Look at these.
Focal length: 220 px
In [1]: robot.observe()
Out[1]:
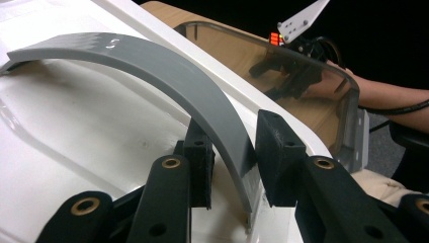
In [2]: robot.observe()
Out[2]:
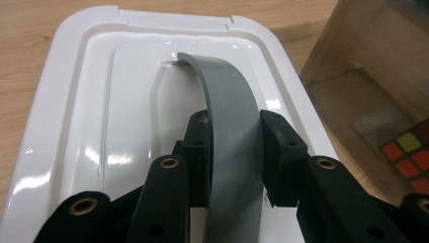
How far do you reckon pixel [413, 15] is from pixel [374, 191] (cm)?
14.9 cm.
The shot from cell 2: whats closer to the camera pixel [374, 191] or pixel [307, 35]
Pixel [374, 191].
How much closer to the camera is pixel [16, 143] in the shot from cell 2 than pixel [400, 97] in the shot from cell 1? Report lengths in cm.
19.4 cm.
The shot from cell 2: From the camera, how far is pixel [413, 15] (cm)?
14.1 cm.
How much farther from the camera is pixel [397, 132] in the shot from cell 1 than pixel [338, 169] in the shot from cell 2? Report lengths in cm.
32.9 cm.
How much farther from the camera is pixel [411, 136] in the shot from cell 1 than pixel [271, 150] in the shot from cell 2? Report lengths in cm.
30.3 cm.
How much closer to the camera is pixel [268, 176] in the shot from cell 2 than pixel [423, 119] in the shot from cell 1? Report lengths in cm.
28.3 cm.
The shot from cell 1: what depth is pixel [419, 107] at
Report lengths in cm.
35.7 cm.
